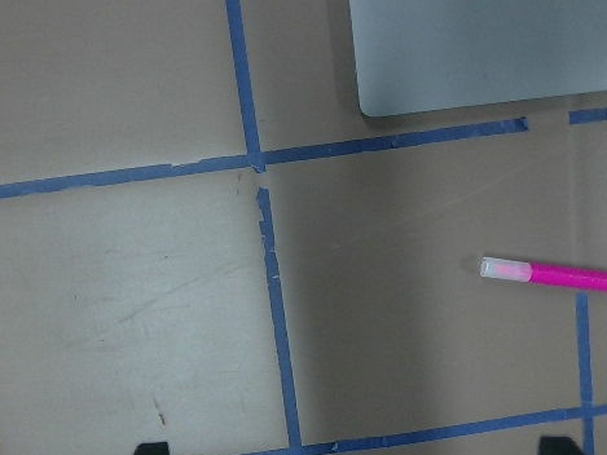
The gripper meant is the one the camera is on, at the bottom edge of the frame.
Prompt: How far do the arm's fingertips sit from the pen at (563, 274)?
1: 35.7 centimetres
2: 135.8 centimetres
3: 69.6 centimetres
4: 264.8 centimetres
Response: 1

